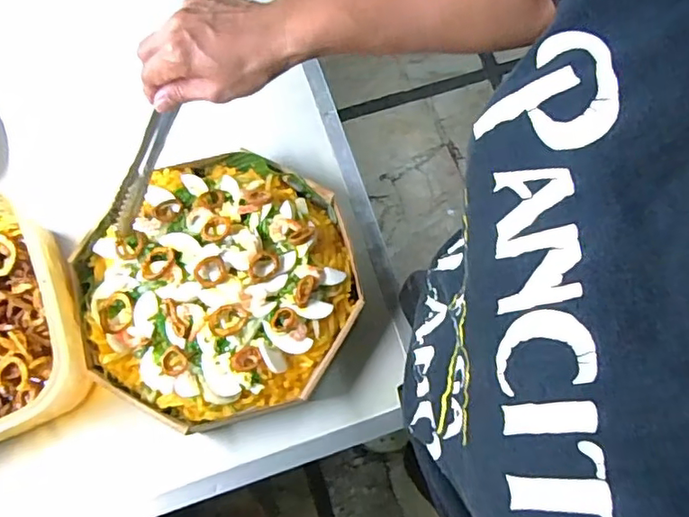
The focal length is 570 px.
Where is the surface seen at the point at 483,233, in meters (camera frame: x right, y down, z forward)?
(0.062, -0.011, 0.257)

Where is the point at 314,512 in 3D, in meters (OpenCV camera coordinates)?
(-0.062, 0.529, 1.198)

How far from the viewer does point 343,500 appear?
119.7cm

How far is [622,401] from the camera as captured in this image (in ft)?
0.611

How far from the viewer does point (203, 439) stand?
0.534m

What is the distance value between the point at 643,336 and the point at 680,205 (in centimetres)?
4.4

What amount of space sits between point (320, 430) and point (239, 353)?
111mm

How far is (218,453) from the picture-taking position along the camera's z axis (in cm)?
53.1

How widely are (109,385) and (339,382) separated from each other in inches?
8.26

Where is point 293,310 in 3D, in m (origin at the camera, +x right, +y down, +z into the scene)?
(-0.046, 0.047, 0.518)

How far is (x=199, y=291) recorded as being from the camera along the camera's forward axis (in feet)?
1.703

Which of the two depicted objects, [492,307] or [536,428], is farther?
[492,307]

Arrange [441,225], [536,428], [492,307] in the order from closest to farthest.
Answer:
[536,428] < [492,307] < [441,225]

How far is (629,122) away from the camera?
0.204 metres

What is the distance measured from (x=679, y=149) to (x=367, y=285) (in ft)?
1.309

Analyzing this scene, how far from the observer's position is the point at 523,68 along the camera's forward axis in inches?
9.72

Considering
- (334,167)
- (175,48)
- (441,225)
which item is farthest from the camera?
(441,225)

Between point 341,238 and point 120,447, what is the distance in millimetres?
287

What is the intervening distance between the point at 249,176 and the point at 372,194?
83.2 centimetres

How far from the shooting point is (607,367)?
194 millimetres

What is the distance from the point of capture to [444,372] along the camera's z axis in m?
0.306

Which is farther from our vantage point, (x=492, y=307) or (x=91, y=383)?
(x=91, y=383)

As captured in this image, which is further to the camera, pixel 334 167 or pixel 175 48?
pixel 334 167
